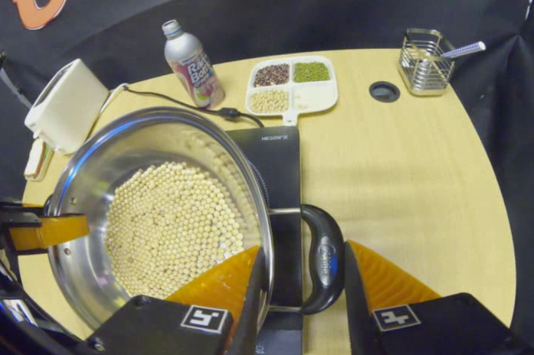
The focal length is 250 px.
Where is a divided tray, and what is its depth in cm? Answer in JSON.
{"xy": [291, 85], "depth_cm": 42.0}
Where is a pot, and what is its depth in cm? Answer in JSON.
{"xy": [90, 177], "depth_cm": 20.6}
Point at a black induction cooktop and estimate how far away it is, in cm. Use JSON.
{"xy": [280, 157], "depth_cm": 29.3}
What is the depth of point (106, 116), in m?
0.485
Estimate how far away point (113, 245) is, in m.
0.205
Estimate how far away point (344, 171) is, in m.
0.322
